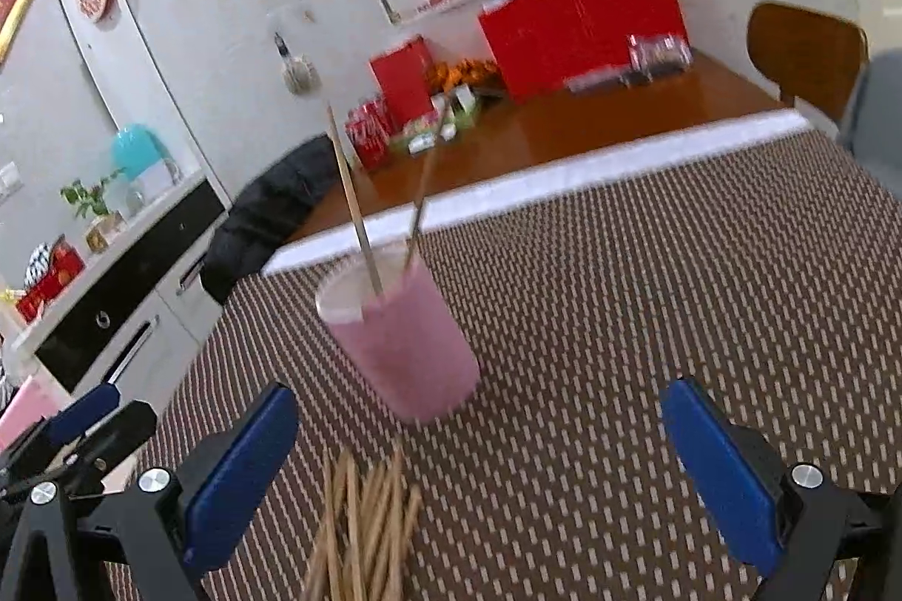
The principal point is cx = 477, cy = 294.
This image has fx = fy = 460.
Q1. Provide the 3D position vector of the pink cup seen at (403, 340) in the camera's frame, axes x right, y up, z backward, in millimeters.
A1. (-50, -55, -287)

